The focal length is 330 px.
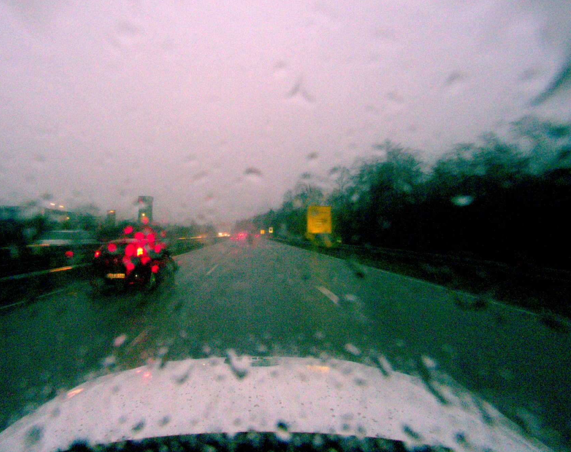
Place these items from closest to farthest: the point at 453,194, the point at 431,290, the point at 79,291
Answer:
1. the point at 79,291
2. the point at 431,290
3. the point at 453,194

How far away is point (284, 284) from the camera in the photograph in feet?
32.3

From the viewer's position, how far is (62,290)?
6.64 metres

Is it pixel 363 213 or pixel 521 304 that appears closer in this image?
pixel 521 304

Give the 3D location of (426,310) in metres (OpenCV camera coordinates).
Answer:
(2.78, 1.66, 6.94)

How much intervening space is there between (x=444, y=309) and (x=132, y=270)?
6.65m

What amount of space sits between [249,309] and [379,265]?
10.6 metres

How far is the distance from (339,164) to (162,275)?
35223mm

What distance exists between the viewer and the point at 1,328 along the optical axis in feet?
16.3

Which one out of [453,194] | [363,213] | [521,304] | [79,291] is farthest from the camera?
[453,194]

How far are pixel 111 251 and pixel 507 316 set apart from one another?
812cm

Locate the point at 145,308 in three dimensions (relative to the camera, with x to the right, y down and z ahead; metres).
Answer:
(-3.02, 1.75, 6.68)

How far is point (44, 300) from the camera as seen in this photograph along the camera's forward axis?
636 centimetres

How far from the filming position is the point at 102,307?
6.73 meters

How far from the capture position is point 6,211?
47842 millimetres

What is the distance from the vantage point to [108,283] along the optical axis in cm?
685

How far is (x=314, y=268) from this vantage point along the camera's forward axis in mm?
42906

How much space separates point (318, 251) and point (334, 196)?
725cm

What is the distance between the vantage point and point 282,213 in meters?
43.1

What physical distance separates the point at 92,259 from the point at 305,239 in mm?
36892

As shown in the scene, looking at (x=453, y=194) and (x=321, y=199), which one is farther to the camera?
(x=453, y=194)

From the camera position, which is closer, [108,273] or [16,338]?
[16,338]

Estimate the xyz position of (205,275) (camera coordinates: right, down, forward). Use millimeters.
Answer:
(-3194, 1897, 12612)
